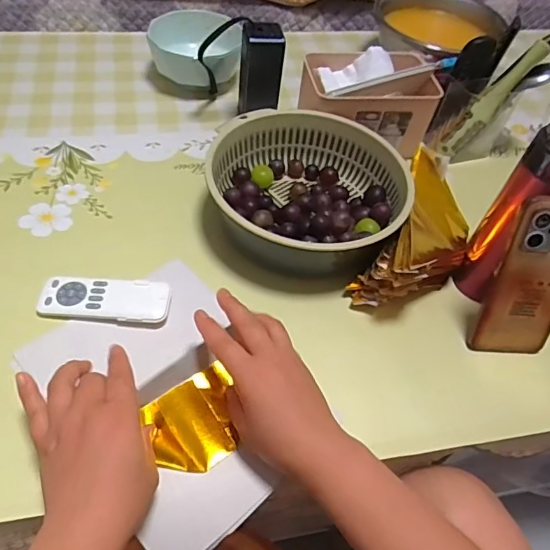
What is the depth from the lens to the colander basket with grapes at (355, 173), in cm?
56.6
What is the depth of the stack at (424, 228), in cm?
52.7
